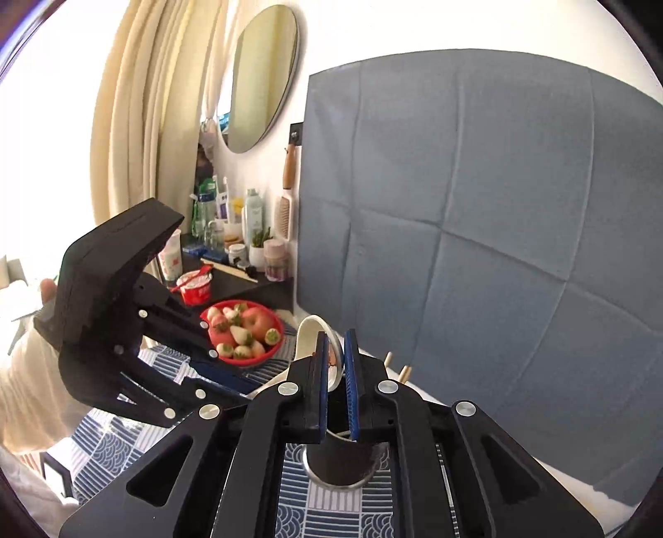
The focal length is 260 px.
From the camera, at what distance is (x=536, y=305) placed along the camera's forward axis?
25.7cm

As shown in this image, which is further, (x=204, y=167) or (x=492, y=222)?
(x=204, y=167)

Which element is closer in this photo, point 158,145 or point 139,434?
point 139,434

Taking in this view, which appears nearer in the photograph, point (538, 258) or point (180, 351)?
point (180, 351)

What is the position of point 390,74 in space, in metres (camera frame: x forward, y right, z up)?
(0.333, 0.104, 0.349)

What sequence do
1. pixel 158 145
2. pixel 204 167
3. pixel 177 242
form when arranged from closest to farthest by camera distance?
1. pixel 177 242
2. pixel 158 145
3. pixel 204 167

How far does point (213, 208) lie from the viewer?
0.903 metres

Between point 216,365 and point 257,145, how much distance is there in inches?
29.12

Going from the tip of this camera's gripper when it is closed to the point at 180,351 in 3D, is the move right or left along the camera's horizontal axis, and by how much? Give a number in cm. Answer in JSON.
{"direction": "left", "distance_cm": 11.5}

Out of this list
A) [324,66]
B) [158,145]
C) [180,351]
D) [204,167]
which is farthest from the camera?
[204,167]

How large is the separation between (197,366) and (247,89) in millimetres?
924

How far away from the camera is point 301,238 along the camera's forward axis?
635 mm

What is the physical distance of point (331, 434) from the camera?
21.1 centimetres

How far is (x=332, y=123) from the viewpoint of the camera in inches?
18.19

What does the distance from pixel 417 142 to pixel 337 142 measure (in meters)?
0.185

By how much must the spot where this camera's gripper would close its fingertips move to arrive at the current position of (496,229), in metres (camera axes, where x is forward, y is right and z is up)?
(0.157, 0.222, 0.098)

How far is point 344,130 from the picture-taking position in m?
0.445

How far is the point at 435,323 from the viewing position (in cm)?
39.2

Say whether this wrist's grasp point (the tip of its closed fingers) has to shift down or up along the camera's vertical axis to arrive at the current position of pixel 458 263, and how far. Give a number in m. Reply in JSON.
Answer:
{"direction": "up", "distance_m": 0.053}

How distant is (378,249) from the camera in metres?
0.453

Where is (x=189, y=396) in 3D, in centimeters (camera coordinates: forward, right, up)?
(12.9, -8.9, -7.6)

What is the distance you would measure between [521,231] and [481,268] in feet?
0.264

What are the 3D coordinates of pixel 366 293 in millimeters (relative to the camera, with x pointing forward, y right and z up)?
(504, 70, -36)

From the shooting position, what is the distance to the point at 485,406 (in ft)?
1.100

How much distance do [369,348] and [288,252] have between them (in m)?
0.336

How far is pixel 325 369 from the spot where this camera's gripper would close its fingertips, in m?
0.038

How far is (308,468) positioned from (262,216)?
2.259ft
